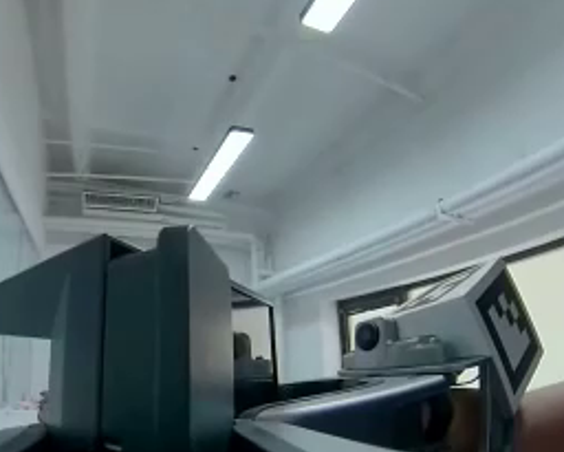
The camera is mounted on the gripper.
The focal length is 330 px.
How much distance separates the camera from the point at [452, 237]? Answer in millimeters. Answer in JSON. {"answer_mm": 2798}
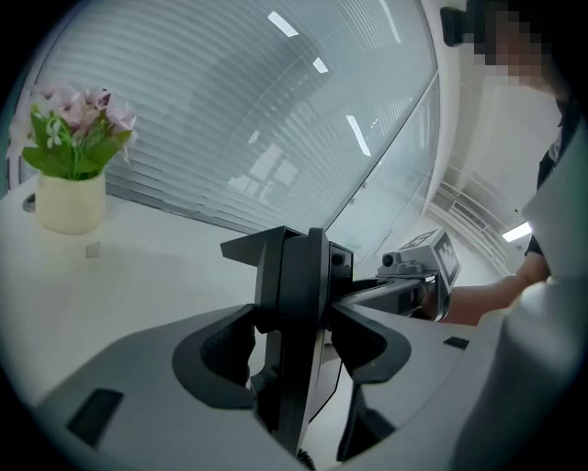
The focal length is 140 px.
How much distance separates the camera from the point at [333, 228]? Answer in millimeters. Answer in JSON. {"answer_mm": 697}
